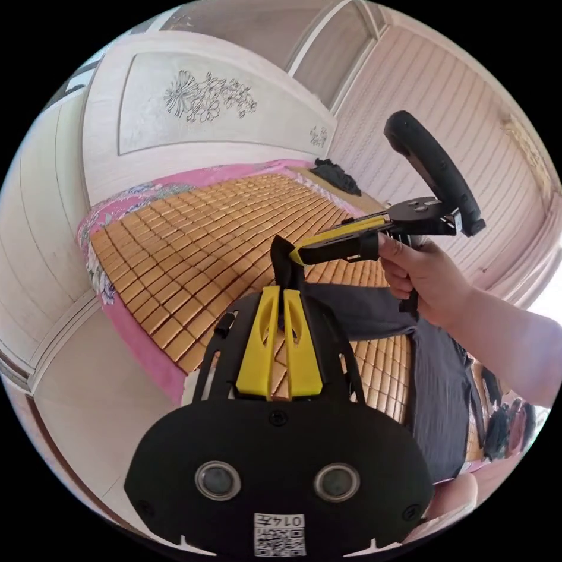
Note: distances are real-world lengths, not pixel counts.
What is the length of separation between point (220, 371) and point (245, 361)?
0.012m

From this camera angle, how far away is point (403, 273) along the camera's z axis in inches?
5.44

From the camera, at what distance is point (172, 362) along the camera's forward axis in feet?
0.548

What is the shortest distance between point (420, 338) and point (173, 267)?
59.1 centimetres

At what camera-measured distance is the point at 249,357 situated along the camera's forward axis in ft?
0.231

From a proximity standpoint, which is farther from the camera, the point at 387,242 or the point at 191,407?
the point at 387,242

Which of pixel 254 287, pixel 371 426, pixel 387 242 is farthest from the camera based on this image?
pixel 254 287

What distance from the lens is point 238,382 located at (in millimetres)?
60

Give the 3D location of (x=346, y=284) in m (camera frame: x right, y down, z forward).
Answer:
(0.153, 0.008, 0.373)

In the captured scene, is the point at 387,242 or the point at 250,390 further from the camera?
the point at 387,242

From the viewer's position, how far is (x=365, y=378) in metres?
0.240

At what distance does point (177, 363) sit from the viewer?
0.554 ft

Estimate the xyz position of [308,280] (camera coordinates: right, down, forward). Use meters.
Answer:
(0.056, -0.001, 0.335)

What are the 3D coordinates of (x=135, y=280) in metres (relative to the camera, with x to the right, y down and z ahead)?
(-0.231, -0.003, 0.206)

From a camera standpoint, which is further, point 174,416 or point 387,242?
point 387,242

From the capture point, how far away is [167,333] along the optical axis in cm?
18.5

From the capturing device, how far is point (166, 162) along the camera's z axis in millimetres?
389

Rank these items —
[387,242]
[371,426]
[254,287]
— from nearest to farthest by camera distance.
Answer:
[371,426], [387,242], [254,287]

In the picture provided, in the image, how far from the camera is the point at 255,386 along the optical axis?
5.9cm

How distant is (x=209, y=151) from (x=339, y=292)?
0.680 m

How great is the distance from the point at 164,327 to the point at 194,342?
47 mm

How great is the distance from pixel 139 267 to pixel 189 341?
158mm
